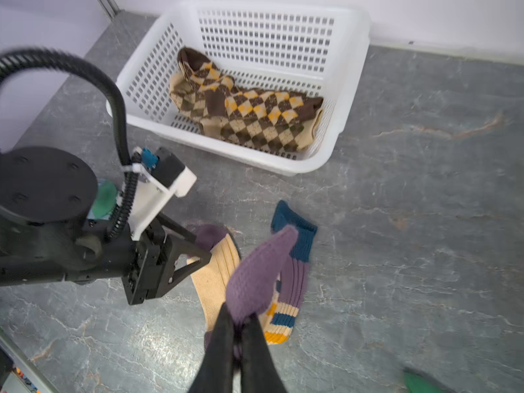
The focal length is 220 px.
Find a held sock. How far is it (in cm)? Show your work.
Pixel: (258, 272)
Edge pixels: (238, 267), (273, 282)
Apparent size = √((273 - 238)² + (282 - 267)²) = 38 px
True size ≈ 1.5 cm
Distance = focal length × true size / apparent size = 220 × 1.5 / 38 = 8.7 cm
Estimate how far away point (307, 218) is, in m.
0.329
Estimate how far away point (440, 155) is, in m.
0.322
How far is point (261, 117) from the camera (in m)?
0.370
